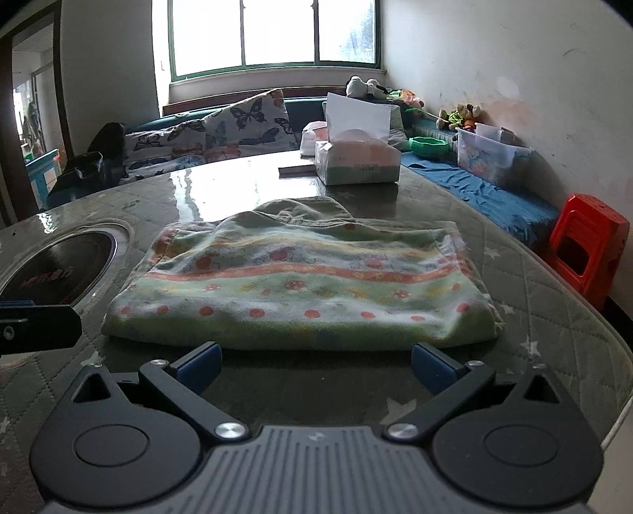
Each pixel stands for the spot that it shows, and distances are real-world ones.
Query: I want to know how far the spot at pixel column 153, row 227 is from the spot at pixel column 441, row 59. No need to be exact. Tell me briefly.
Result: Approximately 2363mm.
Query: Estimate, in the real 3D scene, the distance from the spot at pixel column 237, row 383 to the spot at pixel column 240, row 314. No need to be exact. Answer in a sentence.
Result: I'd say 45mm.
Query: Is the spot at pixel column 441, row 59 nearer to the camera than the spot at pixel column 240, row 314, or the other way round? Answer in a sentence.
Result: The spot at pixel column 240, row 314 sits closer.
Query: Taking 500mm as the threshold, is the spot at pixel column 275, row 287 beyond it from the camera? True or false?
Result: False
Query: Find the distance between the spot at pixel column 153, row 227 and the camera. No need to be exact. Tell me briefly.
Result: Looks like 346mm.
